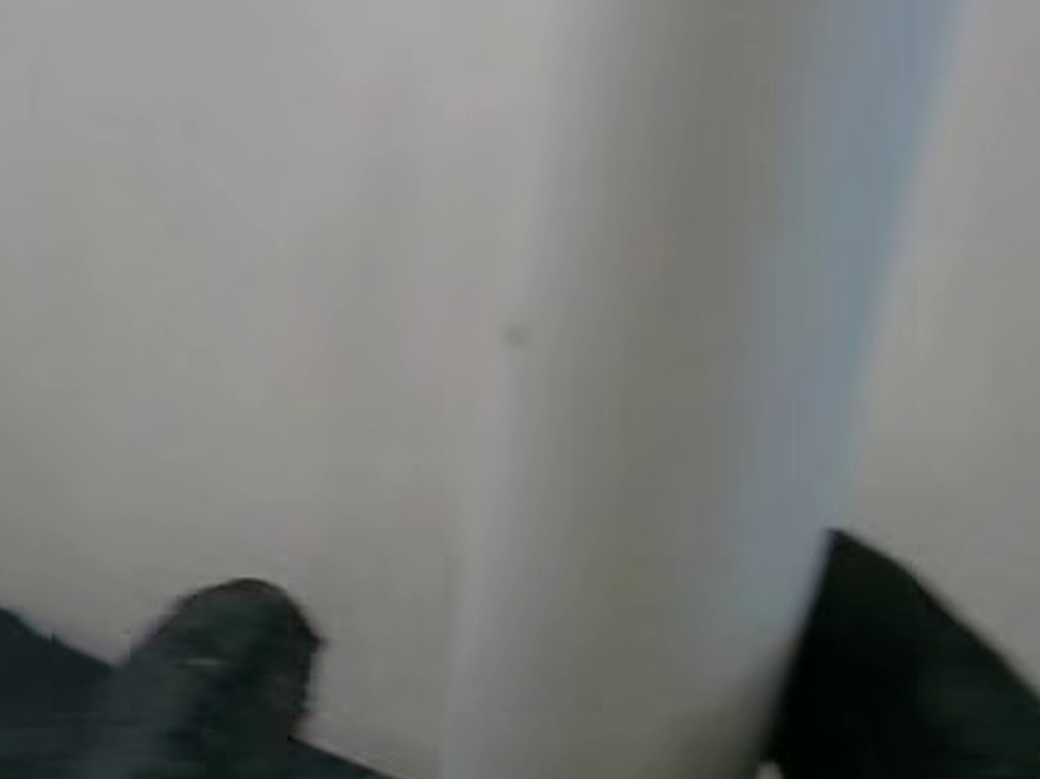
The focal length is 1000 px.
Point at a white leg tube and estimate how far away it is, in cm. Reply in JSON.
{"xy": [731, 121], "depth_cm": 6.2}
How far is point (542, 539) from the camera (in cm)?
7.4
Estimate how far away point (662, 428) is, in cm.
6.8
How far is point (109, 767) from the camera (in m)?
0.064
